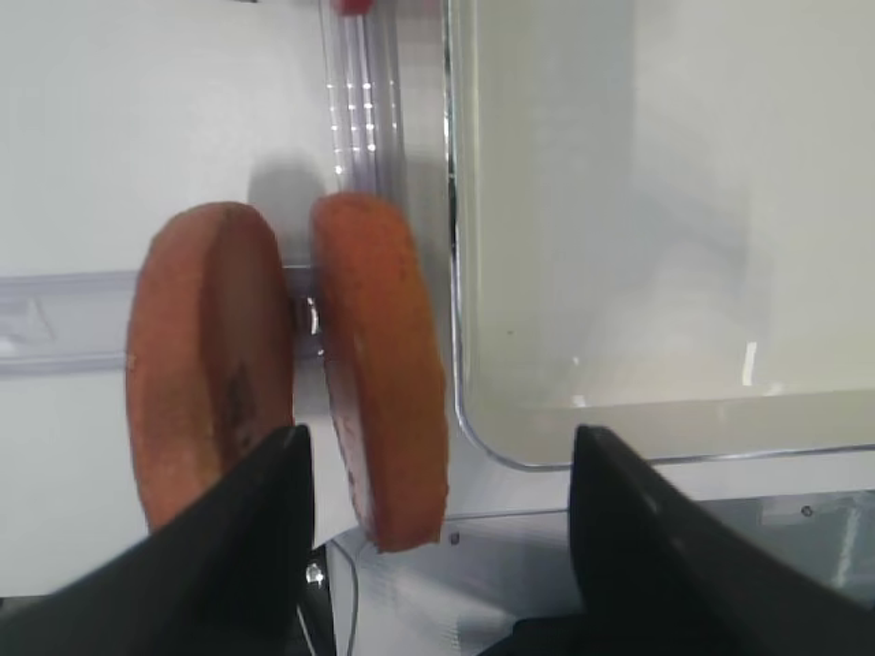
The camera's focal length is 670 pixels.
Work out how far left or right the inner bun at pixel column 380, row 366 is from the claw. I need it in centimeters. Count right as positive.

-1.3

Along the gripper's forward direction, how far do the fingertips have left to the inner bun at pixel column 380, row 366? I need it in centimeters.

1.8

